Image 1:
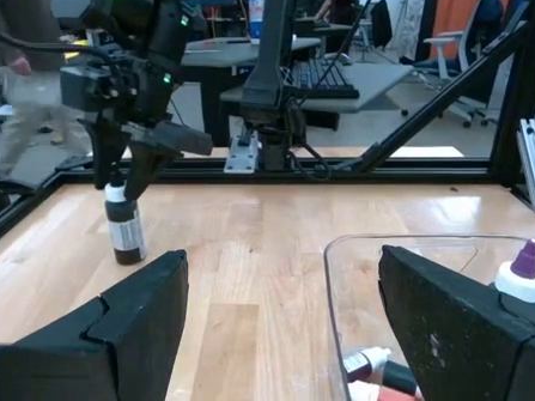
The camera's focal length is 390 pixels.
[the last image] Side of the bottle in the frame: left.
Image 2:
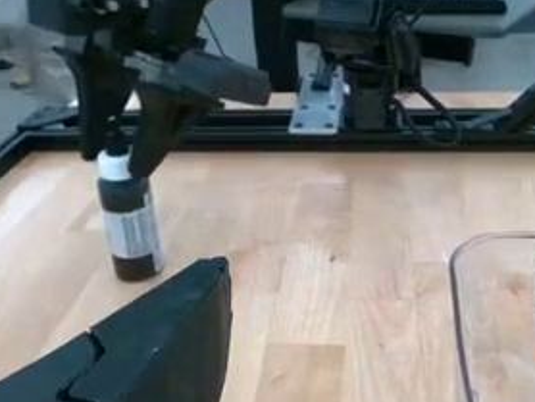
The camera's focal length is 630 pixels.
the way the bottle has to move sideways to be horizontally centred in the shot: right.
